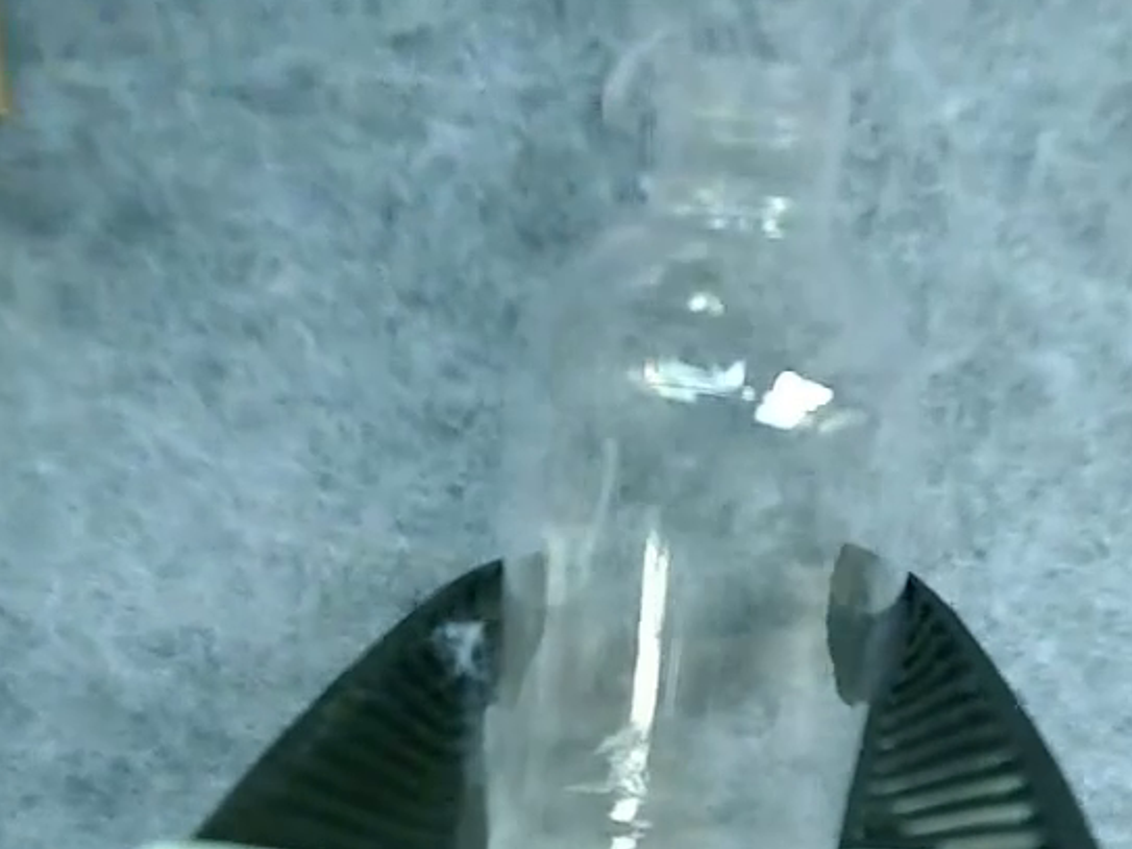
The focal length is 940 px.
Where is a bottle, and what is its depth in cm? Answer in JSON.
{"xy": [666, 560], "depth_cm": 11.5}
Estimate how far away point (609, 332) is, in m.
0.106
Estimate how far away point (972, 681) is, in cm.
9.7
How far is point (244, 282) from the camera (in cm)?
11.1
